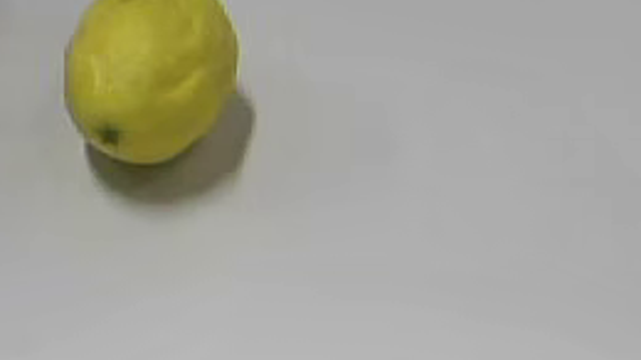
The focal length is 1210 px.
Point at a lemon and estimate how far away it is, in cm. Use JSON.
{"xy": [151, 50], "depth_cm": 41.6}
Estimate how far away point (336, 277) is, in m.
0.433
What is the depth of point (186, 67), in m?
0.420
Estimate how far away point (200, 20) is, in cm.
42.9
